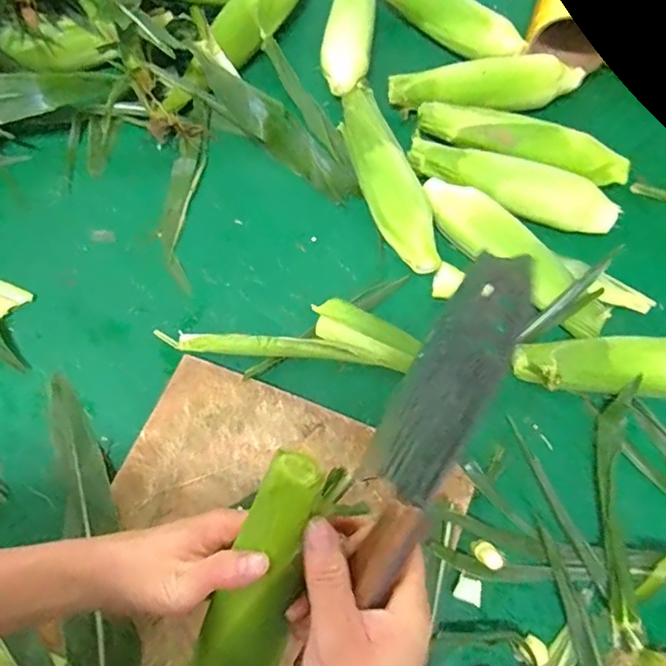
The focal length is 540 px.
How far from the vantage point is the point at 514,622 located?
0.452 m

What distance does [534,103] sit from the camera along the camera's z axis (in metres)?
0.639

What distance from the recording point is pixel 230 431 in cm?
48.8

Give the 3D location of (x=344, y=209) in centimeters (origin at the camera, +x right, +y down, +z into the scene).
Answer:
(1.3, -13.5, 58.7)

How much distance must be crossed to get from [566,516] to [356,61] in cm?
53.6

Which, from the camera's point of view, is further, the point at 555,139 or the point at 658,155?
the point at 658,155

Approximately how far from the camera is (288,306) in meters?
0.558

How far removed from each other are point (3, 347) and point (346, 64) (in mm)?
481

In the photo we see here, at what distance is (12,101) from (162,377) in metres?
0.325

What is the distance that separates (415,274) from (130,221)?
0.309m

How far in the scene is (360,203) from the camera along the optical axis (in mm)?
587

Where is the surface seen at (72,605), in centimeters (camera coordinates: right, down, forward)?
(-15.2, 15.9, 31.3)

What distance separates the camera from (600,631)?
453mm

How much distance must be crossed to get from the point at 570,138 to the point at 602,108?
139 mm

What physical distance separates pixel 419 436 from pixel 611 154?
441mm

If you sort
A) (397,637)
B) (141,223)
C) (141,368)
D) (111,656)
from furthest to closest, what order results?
1. (141,223)
2. (141,368)
3. (111,656)
4. (397,637)

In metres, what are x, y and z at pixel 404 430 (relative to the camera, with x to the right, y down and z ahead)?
(0.045, 0.062, 0.341)

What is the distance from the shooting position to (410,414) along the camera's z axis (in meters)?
0.344

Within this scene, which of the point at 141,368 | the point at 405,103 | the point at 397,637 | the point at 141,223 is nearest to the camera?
the point at 397,637

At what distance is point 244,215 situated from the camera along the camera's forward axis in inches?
23.12

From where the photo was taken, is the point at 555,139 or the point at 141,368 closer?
the point at 141,368

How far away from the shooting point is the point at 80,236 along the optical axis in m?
0.561

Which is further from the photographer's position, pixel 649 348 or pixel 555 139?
pixel 555 139
